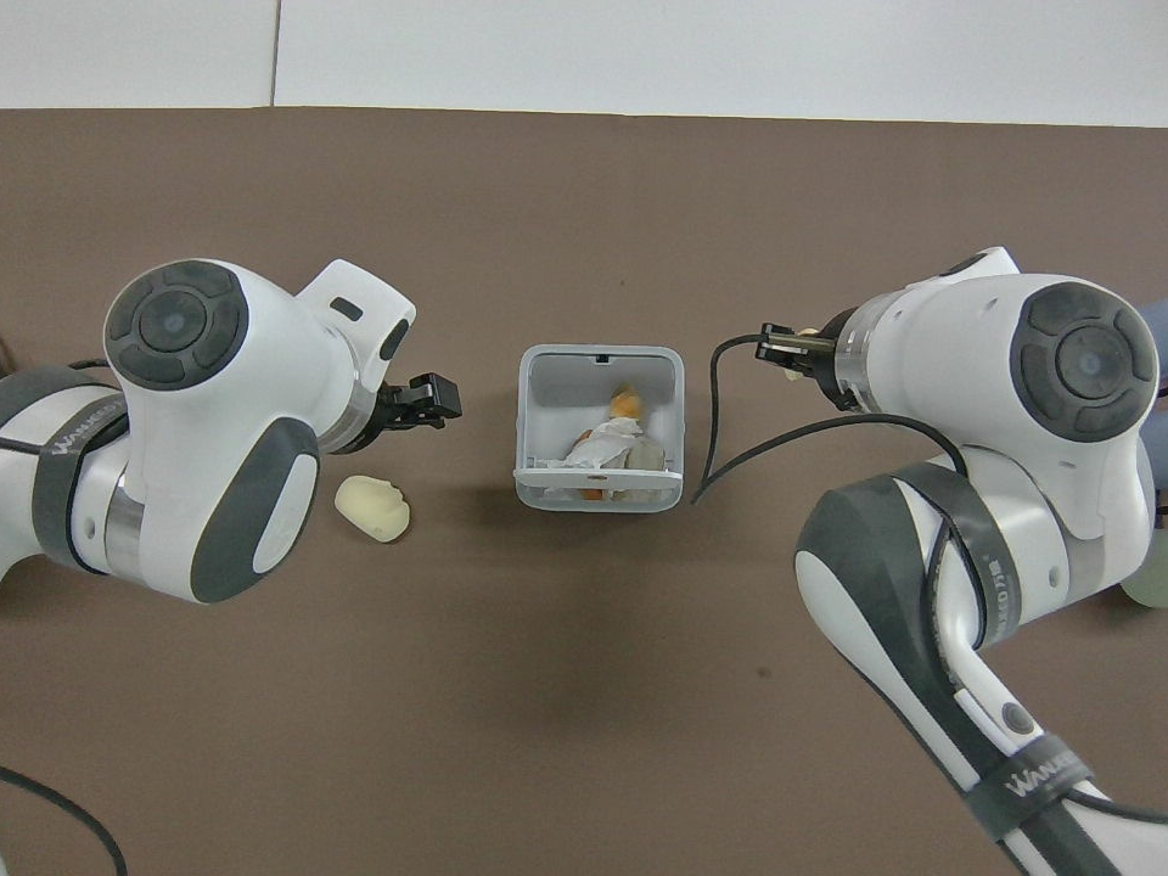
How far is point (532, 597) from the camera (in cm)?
85.7
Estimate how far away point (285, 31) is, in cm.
94.2
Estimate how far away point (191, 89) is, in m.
0.935
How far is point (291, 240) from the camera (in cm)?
89.9
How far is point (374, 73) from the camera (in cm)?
93.7
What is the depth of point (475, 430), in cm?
88.2
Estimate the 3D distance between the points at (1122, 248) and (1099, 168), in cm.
9.4
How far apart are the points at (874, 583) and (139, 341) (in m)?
0.374
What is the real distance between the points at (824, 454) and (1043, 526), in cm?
48.2
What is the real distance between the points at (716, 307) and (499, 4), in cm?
43.5
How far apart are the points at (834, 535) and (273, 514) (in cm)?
29.9
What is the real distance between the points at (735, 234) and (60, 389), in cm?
66.5
